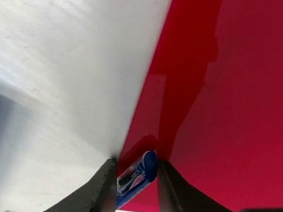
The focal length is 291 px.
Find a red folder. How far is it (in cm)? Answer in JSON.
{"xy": [268, 74], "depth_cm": 10.9}
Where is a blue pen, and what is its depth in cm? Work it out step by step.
Pixel: (137, 173)
Opposite edges: (126, 170), (143, 188)
Apparent span = sqrt((143 - 126)**2 + (188 - 170)**2) = 25 px
Real span ~ 1.3 cm
Depth = focal length * real span / apparent span = 291 * 1.3 / 25 = 15.1 cm
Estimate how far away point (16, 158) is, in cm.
15.2
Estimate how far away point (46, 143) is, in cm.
14.3
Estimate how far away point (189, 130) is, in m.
0.133
